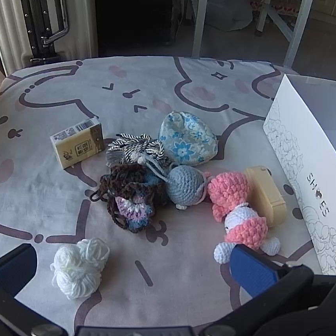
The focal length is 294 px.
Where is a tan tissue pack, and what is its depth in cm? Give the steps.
Location: (77, 142)
Opposite edges: (56, 153), (102, 131)
Size in the image = √((102 − 56)² + (153 − 131)²) = 51 px
Physical size ≈ 7.4 cm
Depth = focal length × physical size / size in the image = 294 × 7.4 / 51 = 42.7 cm
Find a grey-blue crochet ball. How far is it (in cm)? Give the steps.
Location: (186, 184)
Opposite edges: (177, 166), (196, 204)
Size in the image = √((196 − 177)² + (204 − 166)²) = 42 px
Physical size ≈ 5.4 cm
Depth = focal length × physical size / size in the image = 294 × 5.4 / 42 = 37.8 cm
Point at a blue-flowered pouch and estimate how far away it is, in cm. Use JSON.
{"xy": [187, 137], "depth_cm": 43.7}
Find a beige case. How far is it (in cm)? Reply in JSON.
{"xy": [267, 196], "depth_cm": 35.5}
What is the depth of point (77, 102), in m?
0.53
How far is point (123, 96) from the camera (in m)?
0.54
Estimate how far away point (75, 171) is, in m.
0.43
